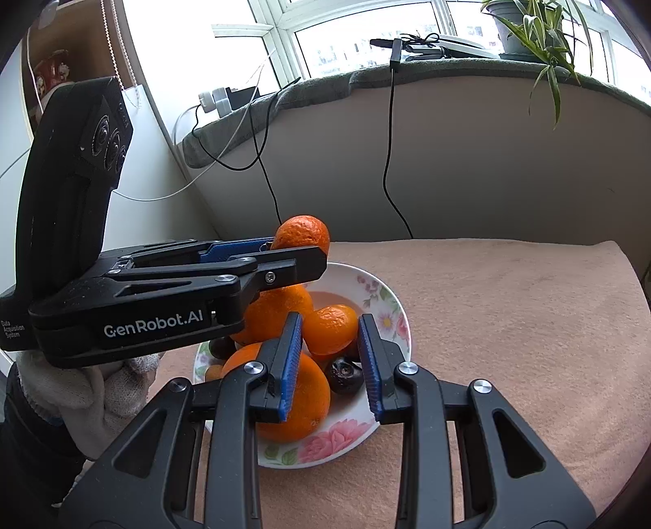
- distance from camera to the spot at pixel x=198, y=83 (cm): 50.8
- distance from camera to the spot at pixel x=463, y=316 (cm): 18.0
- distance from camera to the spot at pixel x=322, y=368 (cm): 15.7
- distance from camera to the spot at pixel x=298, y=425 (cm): 11.3
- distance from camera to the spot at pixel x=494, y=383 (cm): 13.0
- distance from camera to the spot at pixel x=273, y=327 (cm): 16.2
